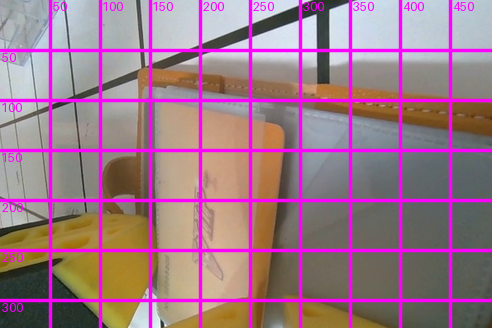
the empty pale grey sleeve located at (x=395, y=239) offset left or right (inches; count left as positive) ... -1
